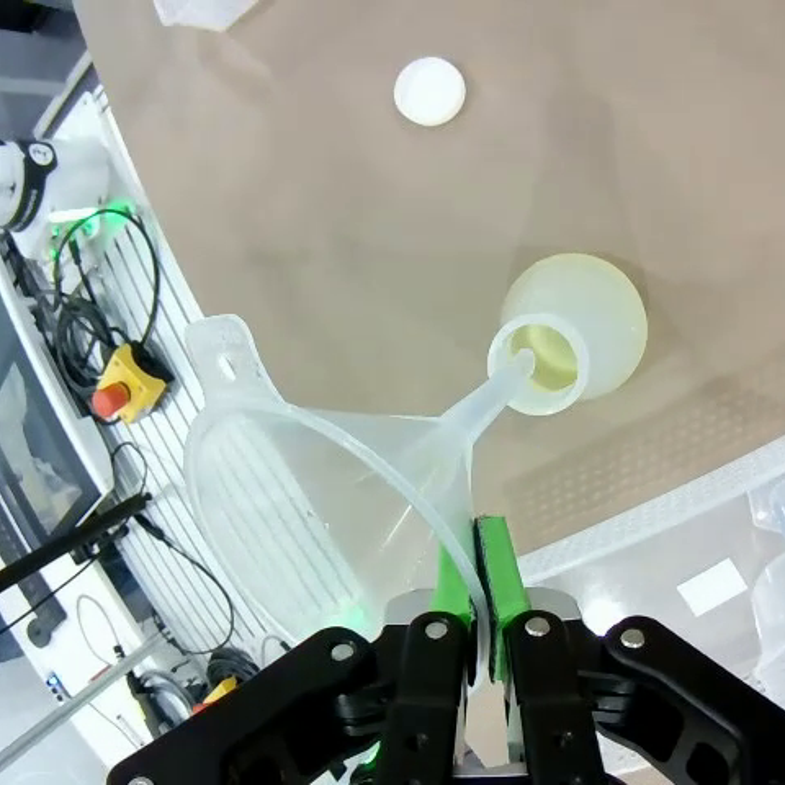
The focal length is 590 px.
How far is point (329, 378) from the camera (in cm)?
49.7
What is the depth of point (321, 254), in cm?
47.2
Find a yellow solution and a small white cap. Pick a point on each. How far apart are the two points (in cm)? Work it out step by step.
Yellow solution: pixel (555, 355), depth ≈ 27.5 cm
Small white cap: pixel (430, 85), depth ≈ 40.4 cm
Offset across the image ≈ 22.6 cm
Depth offset = 40.4 − 27.5 = 12.9 cm
Straight-line distance = √(offset across the image² + depth offset²) = √(22.6² + 12.9²) = 26.0 cm
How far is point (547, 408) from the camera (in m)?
0.28
